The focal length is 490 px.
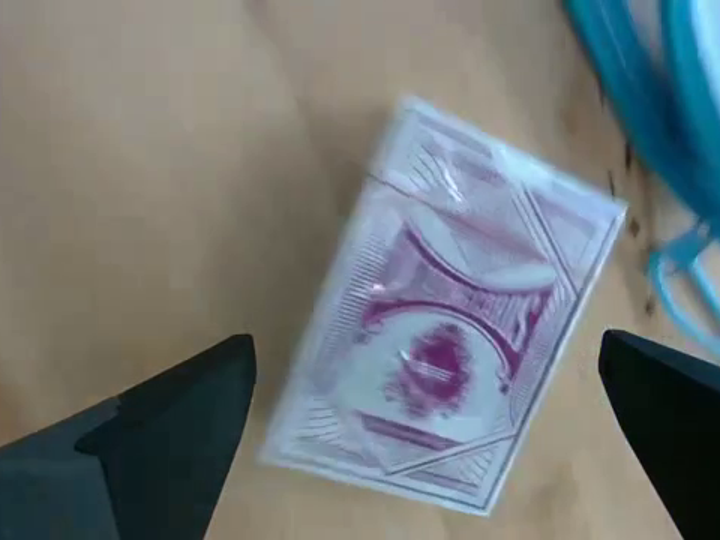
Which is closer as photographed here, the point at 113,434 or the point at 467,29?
the point at 113,434

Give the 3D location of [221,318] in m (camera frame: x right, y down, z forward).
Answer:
(-0.035, 0.012, 0.124)

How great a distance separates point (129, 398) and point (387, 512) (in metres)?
0.094

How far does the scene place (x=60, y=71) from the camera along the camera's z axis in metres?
0.111

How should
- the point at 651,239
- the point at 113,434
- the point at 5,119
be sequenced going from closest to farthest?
the point at 113,434
the point at 5,119
the point at 651,239

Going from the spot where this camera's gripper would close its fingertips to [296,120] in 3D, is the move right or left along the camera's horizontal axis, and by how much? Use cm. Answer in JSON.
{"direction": "left", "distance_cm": 3.2}

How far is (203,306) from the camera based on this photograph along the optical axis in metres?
0.123

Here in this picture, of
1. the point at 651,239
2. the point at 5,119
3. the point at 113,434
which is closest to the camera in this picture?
the point at 113,434

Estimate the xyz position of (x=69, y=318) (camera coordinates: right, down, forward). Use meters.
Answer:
(-0.069, 0.012, 0.119)

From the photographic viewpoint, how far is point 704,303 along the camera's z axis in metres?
0.147

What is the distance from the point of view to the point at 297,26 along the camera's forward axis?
11.7cm

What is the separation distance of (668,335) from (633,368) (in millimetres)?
70

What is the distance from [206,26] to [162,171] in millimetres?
35

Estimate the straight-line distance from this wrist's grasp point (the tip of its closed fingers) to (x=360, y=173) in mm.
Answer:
49

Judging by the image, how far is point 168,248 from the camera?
0.394 ft

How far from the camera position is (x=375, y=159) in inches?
4.90

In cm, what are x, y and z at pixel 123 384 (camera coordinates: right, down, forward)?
(-5.9, 2.9, 12.3)

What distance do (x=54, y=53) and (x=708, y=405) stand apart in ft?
0.474

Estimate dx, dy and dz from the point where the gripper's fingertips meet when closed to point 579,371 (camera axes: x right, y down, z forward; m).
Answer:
(0.050, 0.011, 0.034)

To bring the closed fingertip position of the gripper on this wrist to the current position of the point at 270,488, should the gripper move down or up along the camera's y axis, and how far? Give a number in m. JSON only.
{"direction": "down", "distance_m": 0.041}

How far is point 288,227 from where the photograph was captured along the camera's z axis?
4.88 inches

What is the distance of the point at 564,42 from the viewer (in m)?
0.129

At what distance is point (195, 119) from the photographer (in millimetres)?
117

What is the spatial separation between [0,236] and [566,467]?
0.542ft

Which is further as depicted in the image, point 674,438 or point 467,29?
point 467,29

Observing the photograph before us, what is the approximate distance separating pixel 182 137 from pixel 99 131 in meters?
0.018
